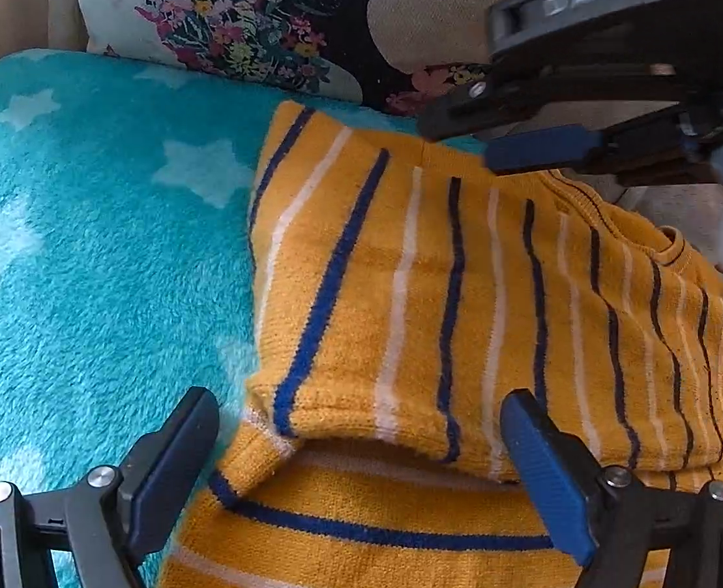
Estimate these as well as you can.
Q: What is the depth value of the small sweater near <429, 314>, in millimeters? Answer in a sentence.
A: The small sweater near <429, 314> is at a depth of 126 millimeters.
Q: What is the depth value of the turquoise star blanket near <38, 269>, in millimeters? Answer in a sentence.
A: The turquoise star blanket near <38, 269> is at a depth of 118 millimeters.
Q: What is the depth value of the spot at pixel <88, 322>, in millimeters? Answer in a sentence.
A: The spot at pixel <88, 322> is at a depth of 114 millimeters.
